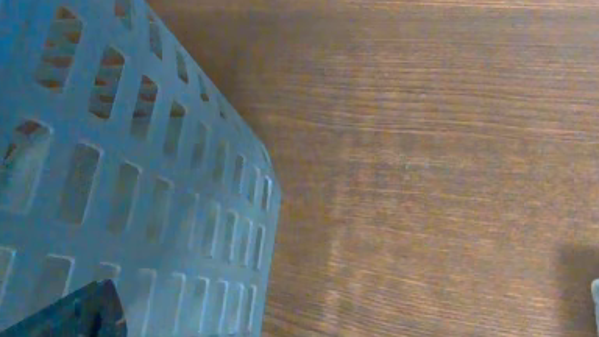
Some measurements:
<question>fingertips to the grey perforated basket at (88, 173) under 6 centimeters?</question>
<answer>No</answer>
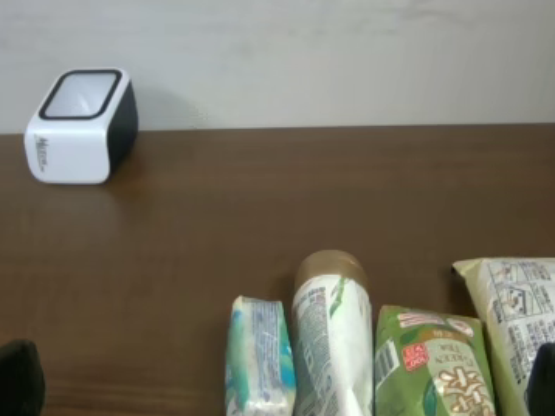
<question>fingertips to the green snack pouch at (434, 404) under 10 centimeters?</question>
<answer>No</answer>
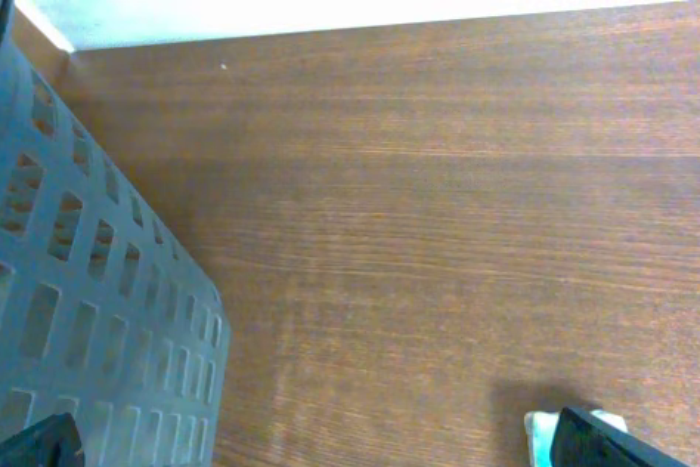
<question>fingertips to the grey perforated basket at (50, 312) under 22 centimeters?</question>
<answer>Yes</answer>
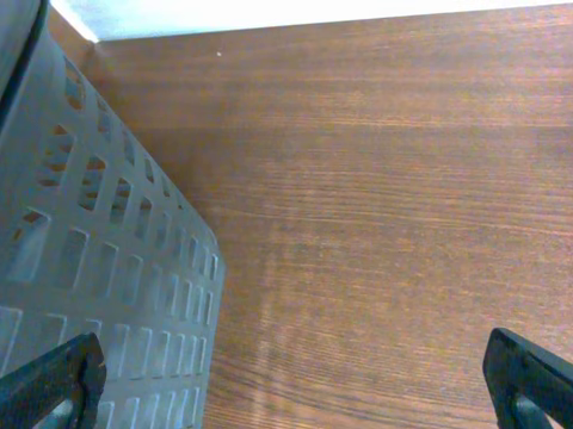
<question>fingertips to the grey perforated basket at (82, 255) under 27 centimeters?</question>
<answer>Yes</answer>
